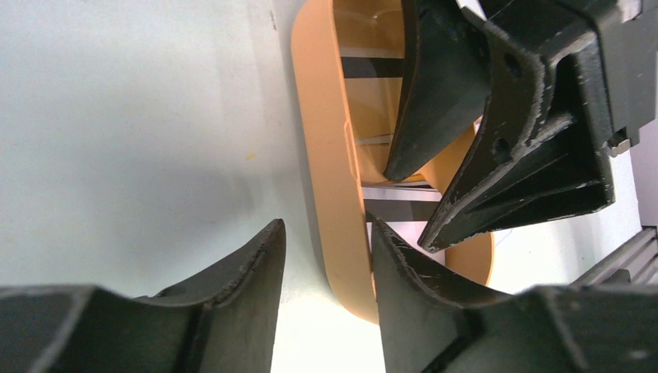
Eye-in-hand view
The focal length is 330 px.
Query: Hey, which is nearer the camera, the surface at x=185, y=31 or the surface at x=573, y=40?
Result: The surface at x=573, y=40.
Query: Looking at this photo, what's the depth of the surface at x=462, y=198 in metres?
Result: 0.138 m.
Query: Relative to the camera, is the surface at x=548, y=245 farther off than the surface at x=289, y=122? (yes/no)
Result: Yes.
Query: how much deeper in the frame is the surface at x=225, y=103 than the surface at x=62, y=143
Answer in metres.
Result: 0.037 m.
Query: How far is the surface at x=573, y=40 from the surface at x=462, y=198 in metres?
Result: 0.075 m.
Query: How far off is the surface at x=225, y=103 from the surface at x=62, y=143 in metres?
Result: 0.065 m.
